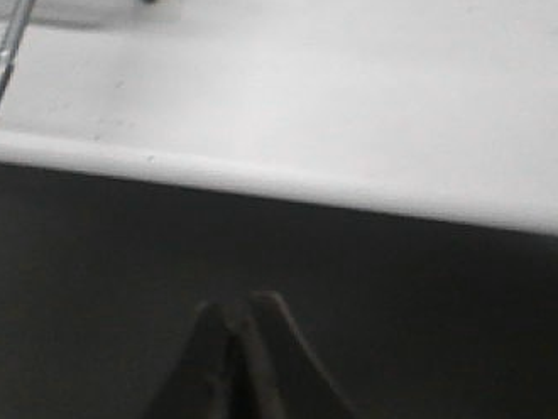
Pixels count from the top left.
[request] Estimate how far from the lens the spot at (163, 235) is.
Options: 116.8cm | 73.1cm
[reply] 116.8cm
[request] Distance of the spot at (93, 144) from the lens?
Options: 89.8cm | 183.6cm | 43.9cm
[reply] 43.9cm
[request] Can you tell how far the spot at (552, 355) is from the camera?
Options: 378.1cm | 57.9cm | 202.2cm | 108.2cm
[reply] 108.2cm
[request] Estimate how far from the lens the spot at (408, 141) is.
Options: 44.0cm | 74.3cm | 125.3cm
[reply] 44.0cm
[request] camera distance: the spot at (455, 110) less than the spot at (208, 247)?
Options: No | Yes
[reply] Yes
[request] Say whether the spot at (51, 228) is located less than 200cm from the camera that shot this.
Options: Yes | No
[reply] Yes
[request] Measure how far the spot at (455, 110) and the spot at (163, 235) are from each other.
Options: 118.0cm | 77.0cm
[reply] 77.0cm
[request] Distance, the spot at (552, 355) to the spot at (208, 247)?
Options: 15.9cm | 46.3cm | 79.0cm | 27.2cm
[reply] 46.3cm
